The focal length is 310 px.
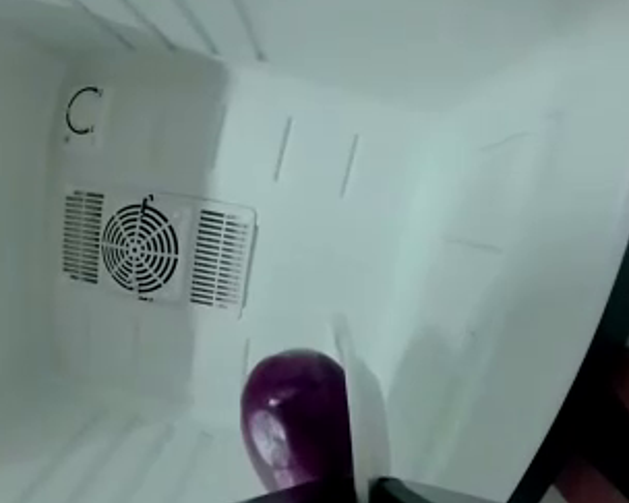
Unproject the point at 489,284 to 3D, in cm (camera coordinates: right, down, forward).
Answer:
(9.3, 1.4, 15.0)

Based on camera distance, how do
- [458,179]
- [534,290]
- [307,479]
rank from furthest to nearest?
1. [458,179]
2. [534,290]
3. [307,479]

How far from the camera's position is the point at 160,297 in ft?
1.01

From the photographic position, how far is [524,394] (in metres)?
0.10

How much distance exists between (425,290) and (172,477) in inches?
11.17

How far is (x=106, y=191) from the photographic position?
300 millimetres

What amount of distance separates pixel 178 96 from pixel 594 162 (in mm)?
318

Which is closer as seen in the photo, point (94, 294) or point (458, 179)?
point (458, 179)

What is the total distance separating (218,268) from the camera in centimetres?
30.5

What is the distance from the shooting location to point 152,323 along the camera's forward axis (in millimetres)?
312

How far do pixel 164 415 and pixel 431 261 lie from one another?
0.33 m

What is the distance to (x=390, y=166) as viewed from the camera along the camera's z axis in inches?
11.32

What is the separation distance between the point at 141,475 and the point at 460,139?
39.9cm

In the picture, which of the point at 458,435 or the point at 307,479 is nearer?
the point at 307,479

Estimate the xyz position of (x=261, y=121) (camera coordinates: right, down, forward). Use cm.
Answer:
(-4.9, -11.8, 28.9)

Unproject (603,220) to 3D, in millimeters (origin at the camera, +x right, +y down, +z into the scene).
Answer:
(102, -18, 87)

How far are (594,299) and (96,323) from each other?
416 mm

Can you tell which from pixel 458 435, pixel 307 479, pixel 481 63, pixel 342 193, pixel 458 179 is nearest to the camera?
pixel 307 479

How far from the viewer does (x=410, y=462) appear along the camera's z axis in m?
0.17

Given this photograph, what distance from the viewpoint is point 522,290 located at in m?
0.12

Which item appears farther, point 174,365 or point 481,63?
point 174,365

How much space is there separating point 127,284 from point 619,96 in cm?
38.6

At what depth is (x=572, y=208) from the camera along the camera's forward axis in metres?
0.10
